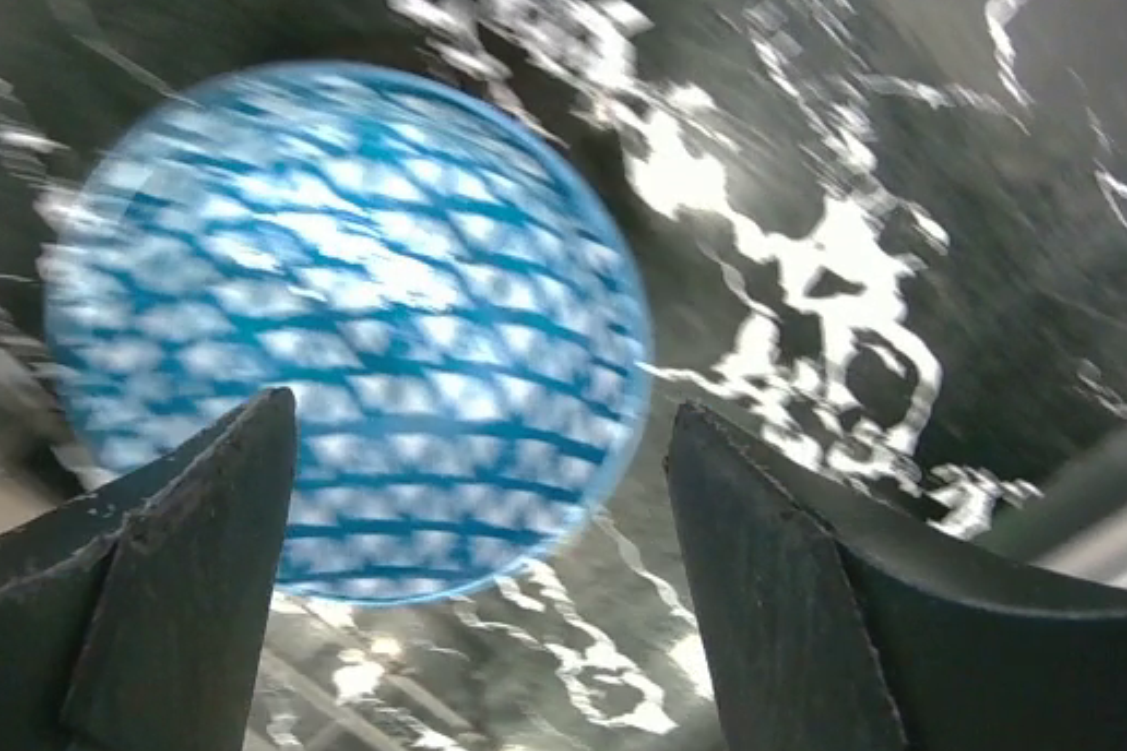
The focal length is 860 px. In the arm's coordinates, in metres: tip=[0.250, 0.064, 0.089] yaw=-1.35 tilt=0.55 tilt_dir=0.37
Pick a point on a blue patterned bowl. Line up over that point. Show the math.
Blue patterned bowl: at (352, 234)
Where the gripper would land: (491, 345)
Gap right in the picture ≈ -0.031 m
Gap up in the picture ≈ 0.021 m
Picture right, in the arm's axes = (cos(yaw), sin(yaw)) = (cos(-1.35), sin(-1.35)) = (0.219, -0.976)
Picture up, in the arm's axes = (-sin(yaw), cos(yaw)) = (0.976, 0.219)
Move = gap right × picture right + gap up × picture up = -0.031 × (0.219, -0.976) + 0.021 × (0.976, 0.219) = (0.014, 0.035) m
Target = tip + move = (0.250, 0.064) + (0.014, 0.035) = (0.264, 0.099) m
Length of the move = √(0.014² + 0.035²) = 0.038 m
Lined up before the move (within 0.02 m)? 0.038 ≥ 0.02, so no
